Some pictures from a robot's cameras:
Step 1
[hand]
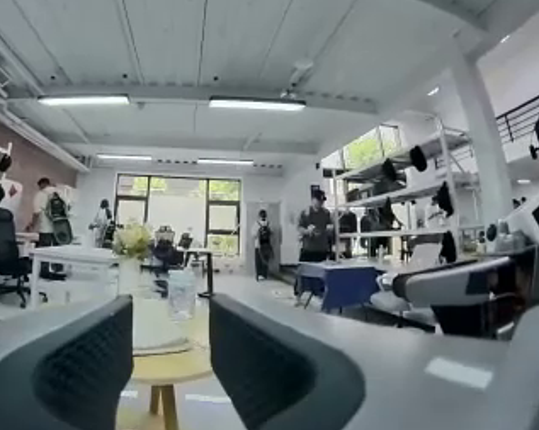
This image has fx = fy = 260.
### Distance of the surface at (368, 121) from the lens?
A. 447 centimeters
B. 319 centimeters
A

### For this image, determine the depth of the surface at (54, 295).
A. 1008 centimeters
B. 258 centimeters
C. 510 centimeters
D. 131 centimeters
B

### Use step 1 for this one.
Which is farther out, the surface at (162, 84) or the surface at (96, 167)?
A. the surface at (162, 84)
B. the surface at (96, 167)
B

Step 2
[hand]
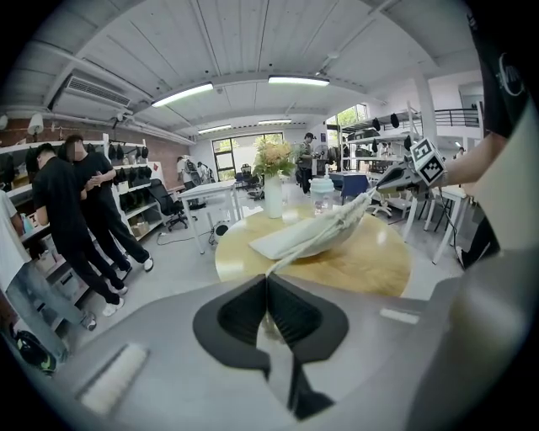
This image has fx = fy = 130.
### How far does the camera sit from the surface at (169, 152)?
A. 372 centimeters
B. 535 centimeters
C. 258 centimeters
A

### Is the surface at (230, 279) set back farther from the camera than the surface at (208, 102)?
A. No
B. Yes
A

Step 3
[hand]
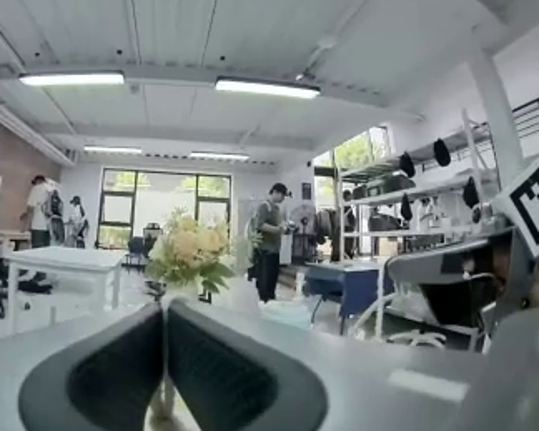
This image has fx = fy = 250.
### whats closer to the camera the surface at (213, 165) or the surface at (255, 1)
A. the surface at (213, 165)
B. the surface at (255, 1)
B

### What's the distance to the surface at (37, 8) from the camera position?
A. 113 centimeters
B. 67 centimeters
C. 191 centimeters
A

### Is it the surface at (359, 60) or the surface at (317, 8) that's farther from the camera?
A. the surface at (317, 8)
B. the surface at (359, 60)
B

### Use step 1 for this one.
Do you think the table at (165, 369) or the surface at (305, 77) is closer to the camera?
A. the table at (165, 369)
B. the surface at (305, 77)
A

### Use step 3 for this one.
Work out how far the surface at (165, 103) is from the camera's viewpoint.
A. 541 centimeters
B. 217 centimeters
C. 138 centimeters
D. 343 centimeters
D

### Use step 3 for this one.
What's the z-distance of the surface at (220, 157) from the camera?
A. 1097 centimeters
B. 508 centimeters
B

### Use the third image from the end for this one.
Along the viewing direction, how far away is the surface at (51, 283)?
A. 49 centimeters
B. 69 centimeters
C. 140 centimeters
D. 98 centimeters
C

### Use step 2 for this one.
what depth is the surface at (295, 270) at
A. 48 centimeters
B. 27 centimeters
B

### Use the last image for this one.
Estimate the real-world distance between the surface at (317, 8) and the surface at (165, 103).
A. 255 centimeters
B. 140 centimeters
A

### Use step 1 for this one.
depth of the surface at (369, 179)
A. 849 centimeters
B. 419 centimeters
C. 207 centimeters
B

